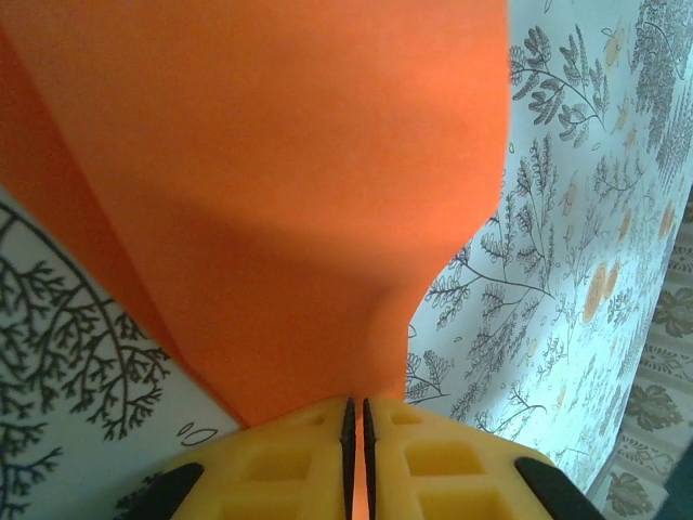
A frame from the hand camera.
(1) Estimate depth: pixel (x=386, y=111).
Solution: Depth: 8.0cm.
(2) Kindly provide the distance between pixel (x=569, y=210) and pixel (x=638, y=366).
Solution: Estimated: 51.8cm.
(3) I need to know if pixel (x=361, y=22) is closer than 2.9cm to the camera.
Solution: No.
